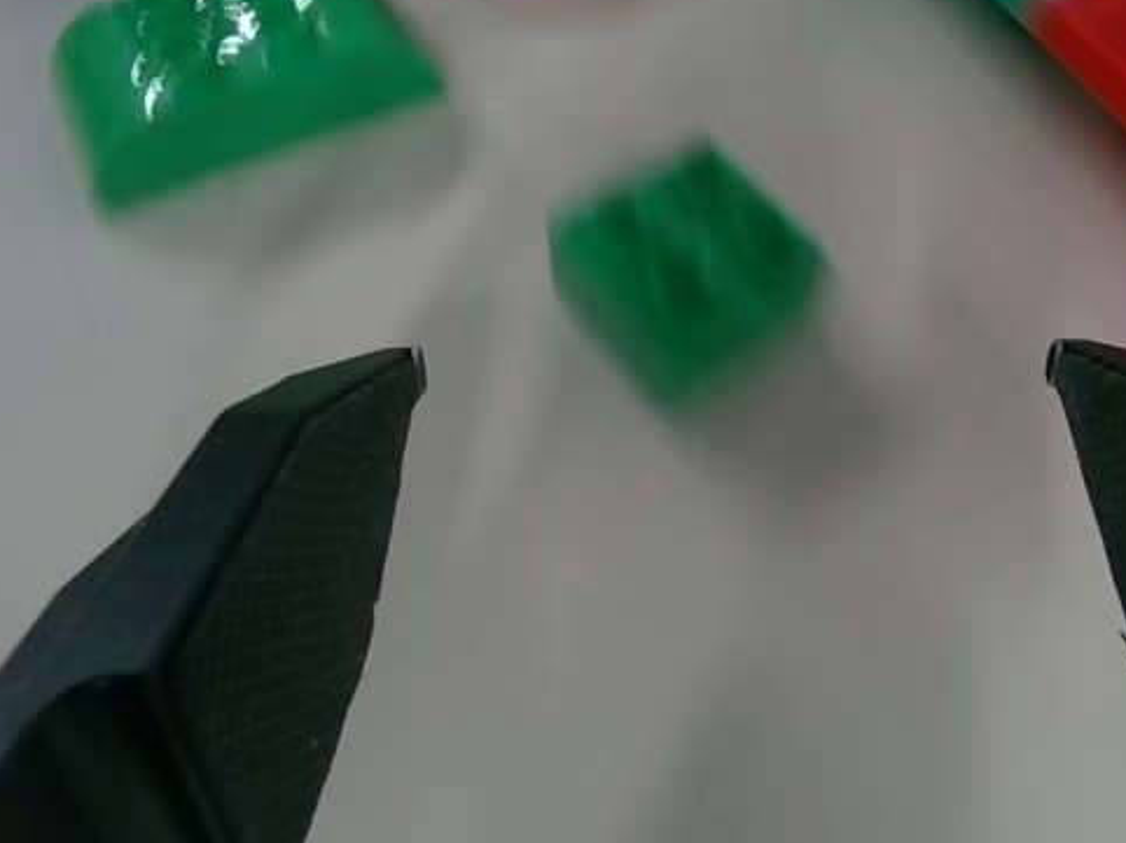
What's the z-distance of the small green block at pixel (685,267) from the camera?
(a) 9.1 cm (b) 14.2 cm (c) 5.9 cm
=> (b)
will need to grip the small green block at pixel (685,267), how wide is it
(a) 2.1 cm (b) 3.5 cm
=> (b)
